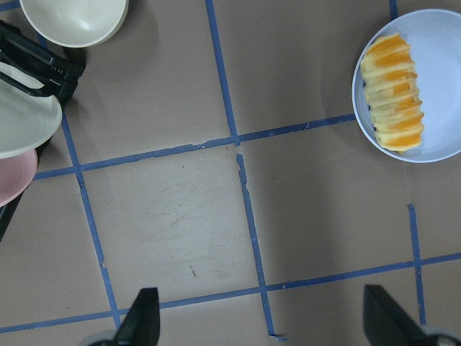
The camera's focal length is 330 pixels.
How far to go forward till I'm level with the bread?
The forward offset of the bread from the gripper's fingertips along the gripper's axis is 279 mm.
What lateral offset do the fingertips have to make up to be aligned with the bread?
The sideways correction needed to align the end effector with the bread is 183 mm right.
What is the up/down distance the TCP must travel in the tool frame to align with the bread?
In the wrist camera image, the vertical offset of the bread from the gripper's pointing line is 151 mm up.
